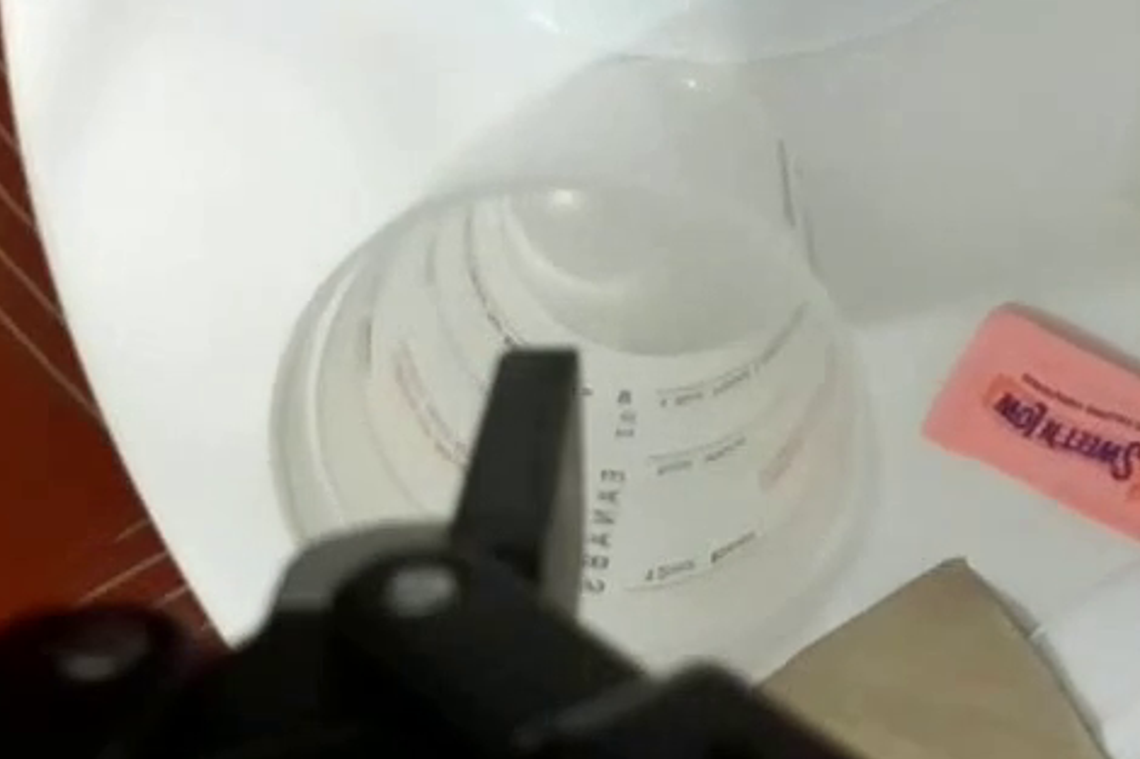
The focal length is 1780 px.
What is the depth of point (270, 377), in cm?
39.3
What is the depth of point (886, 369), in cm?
38.1
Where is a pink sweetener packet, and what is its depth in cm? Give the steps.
Pixel: (1049, 411)
Opposite edges: (1054, 498), (1120, 366)
Size in pixels = sqrt((1120 - 1054)^2 + (498 - 366)^2) = 148 px
Physical size ≈ 3.3 cm
Distance = focal length * physical size / size in pixels = 1780 * 3.3 / 148 = 39.7 cm
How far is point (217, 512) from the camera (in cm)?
40.5
